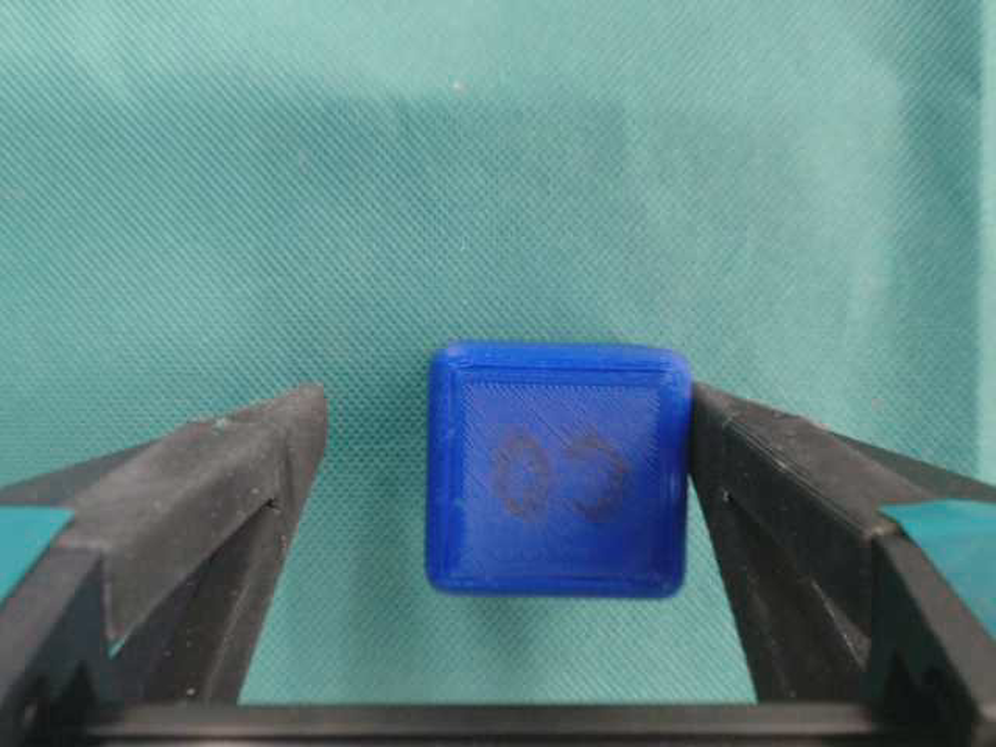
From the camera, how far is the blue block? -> 0.148 m
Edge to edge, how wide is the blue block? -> 0.039 m
